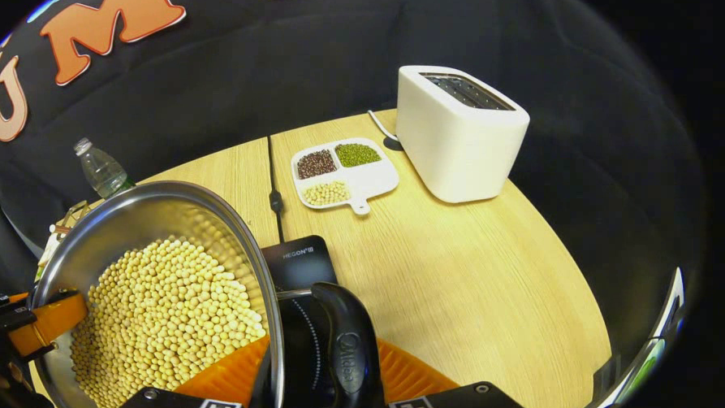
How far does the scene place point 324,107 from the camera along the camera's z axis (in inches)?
21.53

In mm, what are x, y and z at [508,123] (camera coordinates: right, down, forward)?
(176, -108, 256)

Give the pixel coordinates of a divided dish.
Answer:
[343,173]

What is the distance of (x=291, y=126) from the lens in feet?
1.803

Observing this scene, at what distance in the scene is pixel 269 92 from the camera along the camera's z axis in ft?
1.538

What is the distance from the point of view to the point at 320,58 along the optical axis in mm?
457

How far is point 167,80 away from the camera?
35.2 cm

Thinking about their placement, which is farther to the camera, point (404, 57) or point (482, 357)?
point (404, 57)

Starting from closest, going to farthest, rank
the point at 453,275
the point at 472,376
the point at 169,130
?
the point at 472,376
the point at 453,275
the point at 169,130

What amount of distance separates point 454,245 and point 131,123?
662 mm

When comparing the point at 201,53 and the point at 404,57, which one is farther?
the point at 404,57

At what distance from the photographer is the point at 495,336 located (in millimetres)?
237

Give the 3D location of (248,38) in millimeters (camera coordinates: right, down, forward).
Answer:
(-193, -370, 367)

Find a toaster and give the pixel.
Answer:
(456, 132)

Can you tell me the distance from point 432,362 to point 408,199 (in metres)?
0.255

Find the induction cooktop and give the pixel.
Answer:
[298, 262]

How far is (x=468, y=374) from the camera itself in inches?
8.16

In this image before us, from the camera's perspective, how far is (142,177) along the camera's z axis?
45.4cm

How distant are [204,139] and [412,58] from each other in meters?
0.528

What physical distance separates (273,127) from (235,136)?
0.087 m
